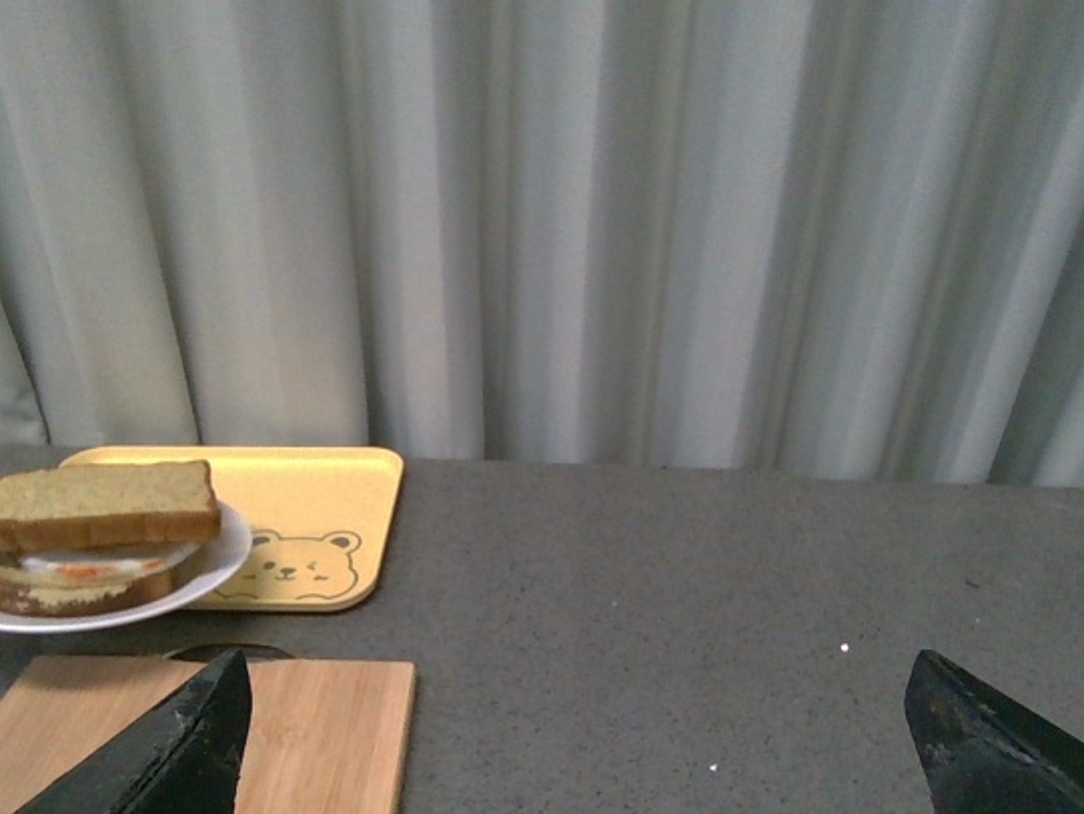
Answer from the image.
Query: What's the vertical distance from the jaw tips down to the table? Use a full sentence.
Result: The fingertips are 28 centimetres off the table.
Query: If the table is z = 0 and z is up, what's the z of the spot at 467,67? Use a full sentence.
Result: The spot at 467,67 is 33 centimetres above the table.
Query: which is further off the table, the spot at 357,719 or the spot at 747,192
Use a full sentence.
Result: The one that's higher is the spot at 747,192.
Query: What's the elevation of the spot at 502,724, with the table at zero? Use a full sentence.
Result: Relative to the table, the height of the spot at 502,724 is 0 centimetres.
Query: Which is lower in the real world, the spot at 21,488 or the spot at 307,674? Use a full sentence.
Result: Of the spot at 21,488 and the spot at 307,674, the spot at 307,674 is lower.
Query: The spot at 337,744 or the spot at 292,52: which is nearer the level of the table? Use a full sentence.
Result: Of the spot at 337,744 and the spot at 292,52, the spot at 337,744 is lower.
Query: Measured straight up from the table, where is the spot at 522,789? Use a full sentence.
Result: Relative to the table, the height of the spot at 522,789 is 0 centimetres.
